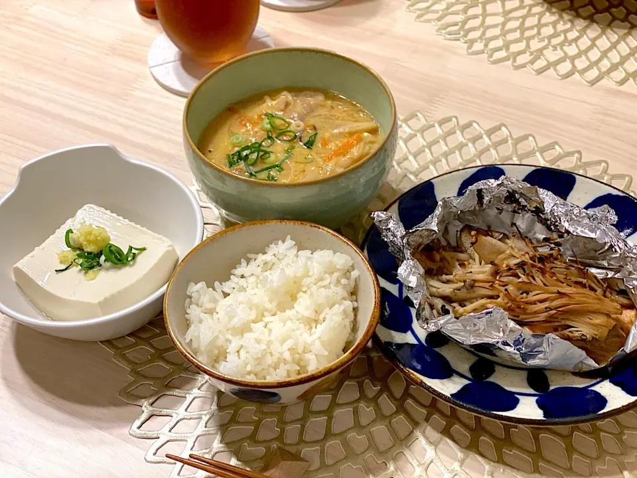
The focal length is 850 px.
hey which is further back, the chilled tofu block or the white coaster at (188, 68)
the white coaster
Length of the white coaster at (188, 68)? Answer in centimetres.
about 10.1 cm
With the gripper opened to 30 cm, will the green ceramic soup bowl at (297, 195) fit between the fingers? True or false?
true
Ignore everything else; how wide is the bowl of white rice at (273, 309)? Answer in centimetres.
about 11.8 cm
